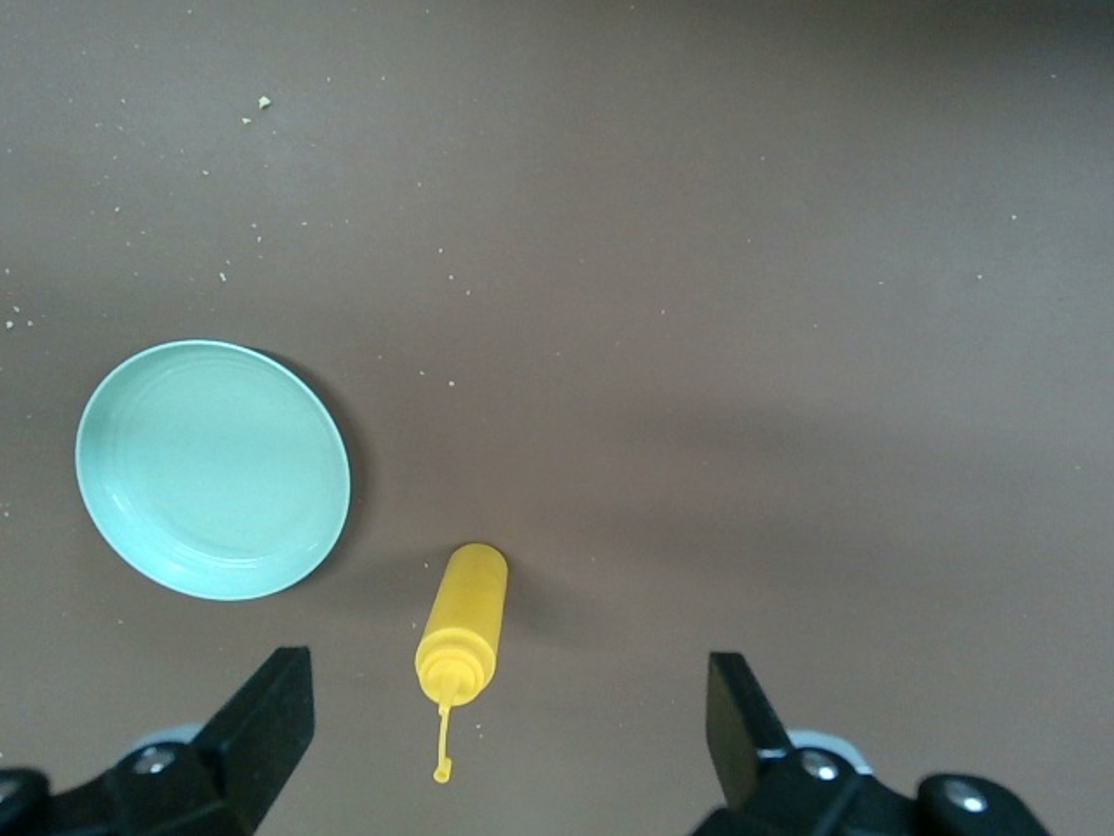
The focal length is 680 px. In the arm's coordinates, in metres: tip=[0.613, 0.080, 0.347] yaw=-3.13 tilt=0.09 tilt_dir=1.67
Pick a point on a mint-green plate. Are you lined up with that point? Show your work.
Mint-green plate: at (214, 479)
Where the gripper would land: (538, 407)
Gap right in the image ≈ -0.248 m
Gap up in the image ≈ -0.052 m
Image right, in the arm's axes = (cos(yaw), sin(yaw)) = (cos(-3.13), sin(-3.13)) = (-1.000, -0.012)
Image up, in the arm's axes = (-sin(yaw), cos(yaw)) = (0.012, -1.000)
Move = gap right × image right + gap up × image up = -0.248 × (-1.000, -0.012) + (-0.052) × (0.012, -1.000) = (0.247, 0.055) m
Goal = tip + move = (0.613, 0.080) + (0.247, 0.055) = (0.860, 0.135) m
Length of the move = √(0.247² + 0.055²) = 0.253 m
Lined up (within 0.02 m)? 0.253 ≥ 0.02, so no
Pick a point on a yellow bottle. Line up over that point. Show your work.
Yellow bottle: at (458, 652)
Where the gripper would land: (538, 407)
Gap right in the image ≈ -0.046 m
Gap up in the image ≈ -0.116 m
Image right, in the arm's axes = (cos(yaw), sin(yaw)) = (cos(-3.13), sin(-3.13)) = (-1.000, -0.012)
Image up, in the arm's axes = (-sin(yaw), cos(yaw)) = (0.012, -1.000)
Move = gap right × image right + gap up × image up = -0.046 × (-1.000, -0.012) + (-0.116) × (0.012, -1.000) = (0.045, 0.117) m
Goal = tip + move = (0.613, 0.080) + (0.045, 0.117) = (0.658, 0.197) m
Length of the move = √(0.045² + 0.117²) = 0.125 m
Lined up to begin with (within 0.02 m)? 0.125 ≥ 0.02, so no
